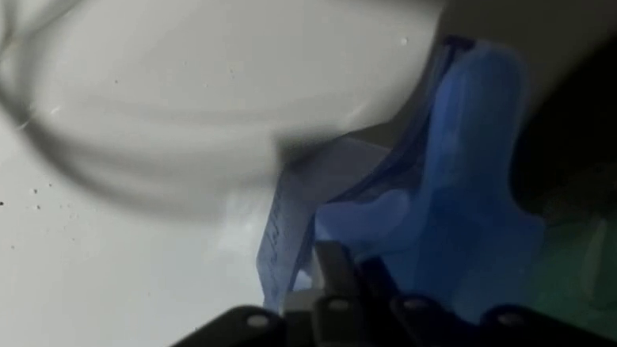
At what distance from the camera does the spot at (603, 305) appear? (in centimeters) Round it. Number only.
39
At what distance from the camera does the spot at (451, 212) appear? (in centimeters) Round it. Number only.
17
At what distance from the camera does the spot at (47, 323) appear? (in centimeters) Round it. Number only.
23
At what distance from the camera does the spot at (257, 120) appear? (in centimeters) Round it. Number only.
25
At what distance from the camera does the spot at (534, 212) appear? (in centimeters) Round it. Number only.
34
